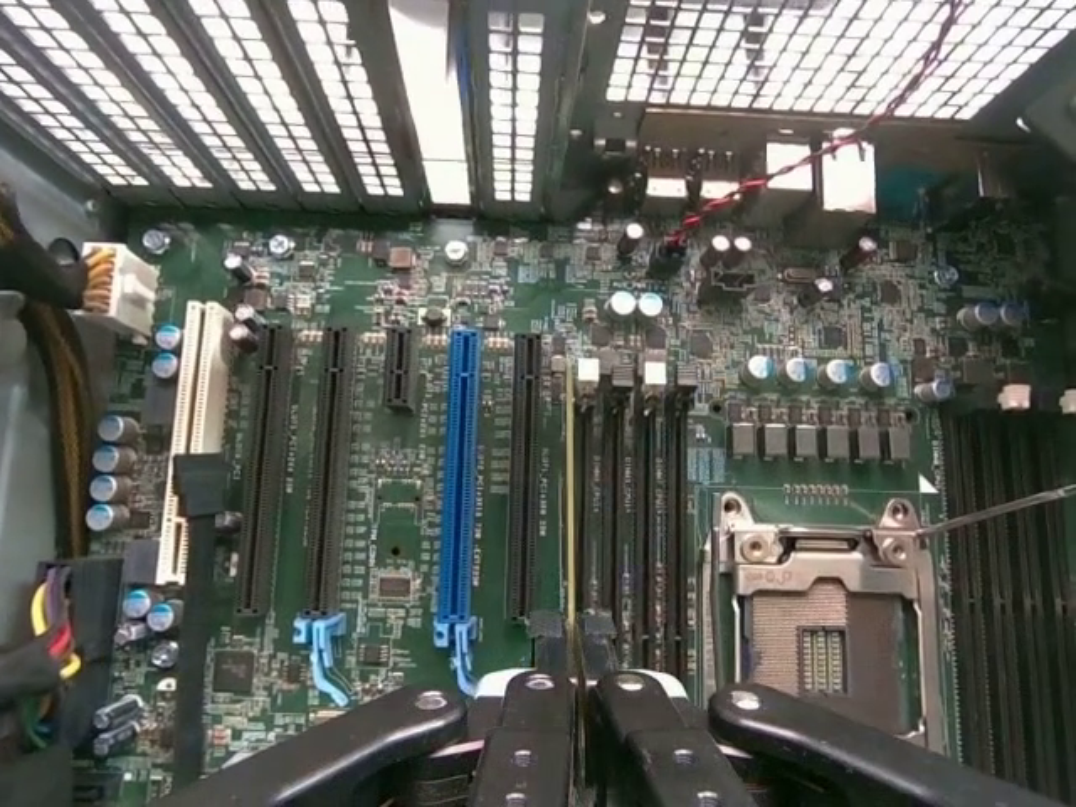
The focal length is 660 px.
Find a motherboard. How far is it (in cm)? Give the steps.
Location: (483, 429)
Endpoints: (106, 510), (944, 510)
Apparent size = 944 - 106 = 838 px
True size ≈ 26.7 cm
Distance from the camera = focal length · true size / apparent size = 660 · 26.7 / 838 = 21.0 cm
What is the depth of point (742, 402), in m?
0.220
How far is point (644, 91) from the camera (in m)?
0.189
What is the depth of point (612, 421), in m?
0.214
